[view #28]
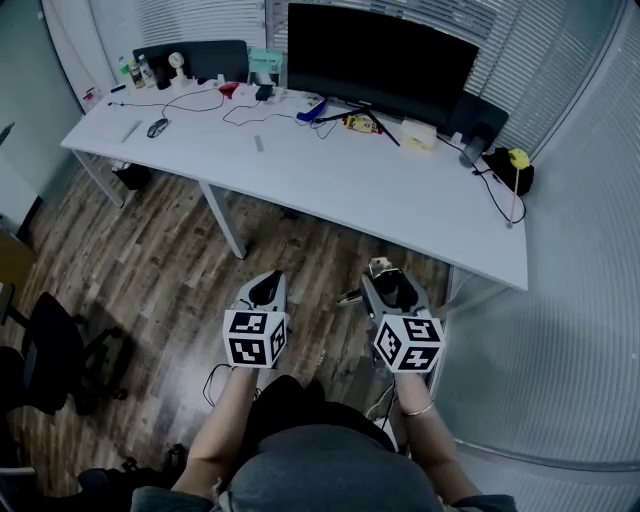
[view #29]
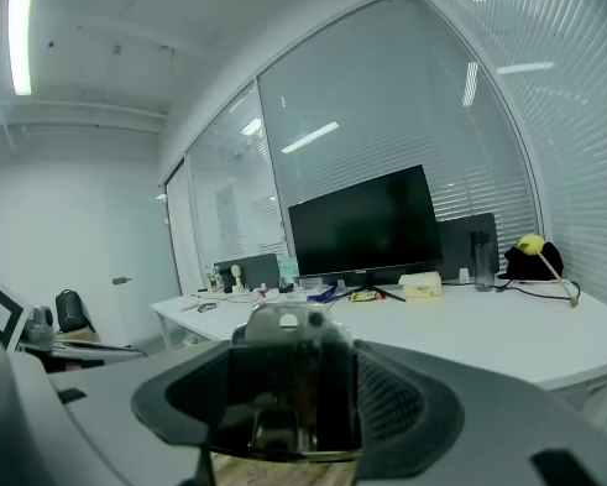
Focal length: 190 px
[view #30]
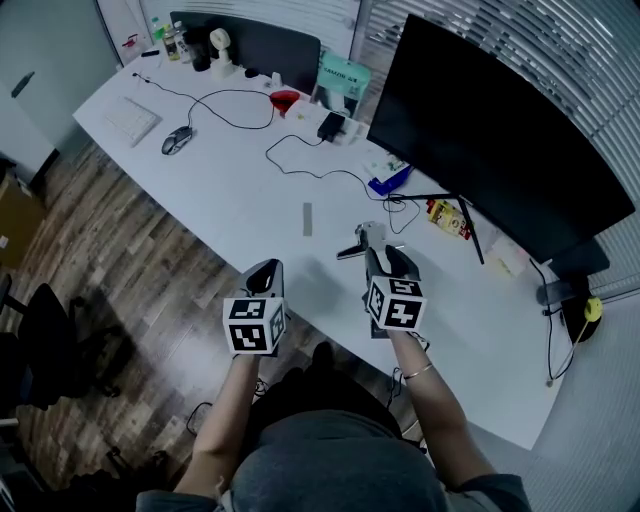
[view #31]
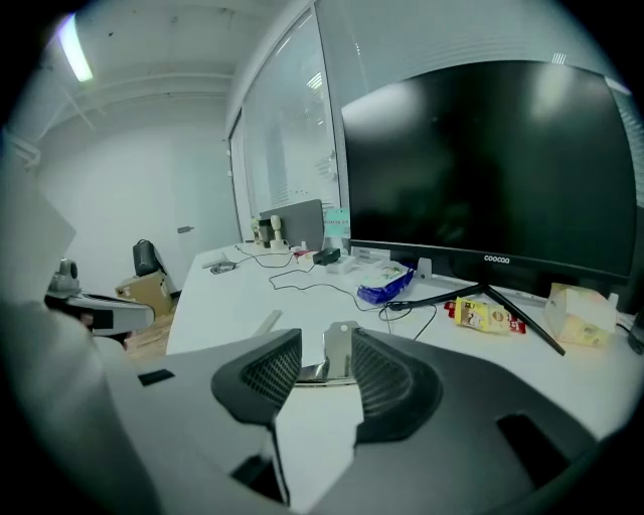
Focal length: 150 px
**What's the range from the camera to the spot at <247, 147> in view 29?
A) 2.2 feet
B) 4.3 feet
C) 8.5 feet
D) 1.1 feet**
B)

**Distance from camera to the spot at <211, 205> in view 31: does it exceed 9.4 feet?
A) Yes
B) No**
B)

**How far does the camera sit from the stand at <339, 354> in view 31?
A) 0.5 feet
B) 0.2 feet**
A)

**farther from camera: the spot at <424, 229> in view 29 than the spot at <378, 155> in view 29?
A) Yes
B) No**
B)

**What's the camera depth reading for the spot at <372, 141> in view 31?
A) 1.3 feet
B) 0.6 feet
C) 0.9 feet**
C)

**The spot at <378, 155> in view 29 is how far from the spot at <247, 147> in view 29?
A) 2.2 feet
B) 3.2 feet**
B)

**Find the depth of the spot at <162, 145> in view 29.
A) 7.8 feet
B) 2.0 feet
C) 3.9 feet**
A)

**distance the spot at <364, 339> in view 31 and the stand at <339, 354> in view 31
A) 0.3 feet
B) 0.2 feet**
A)

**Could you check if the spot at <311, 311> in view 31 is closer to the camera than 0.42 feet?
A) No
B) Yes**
A)

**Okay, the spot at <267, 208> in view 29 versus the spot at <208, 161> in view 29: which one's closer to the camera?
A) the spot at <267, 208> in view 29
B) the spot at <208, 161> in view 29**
A)

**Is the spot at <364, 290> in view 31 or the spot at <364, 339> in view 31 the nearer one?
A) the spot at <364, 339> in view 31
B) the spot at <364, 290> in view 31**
A)

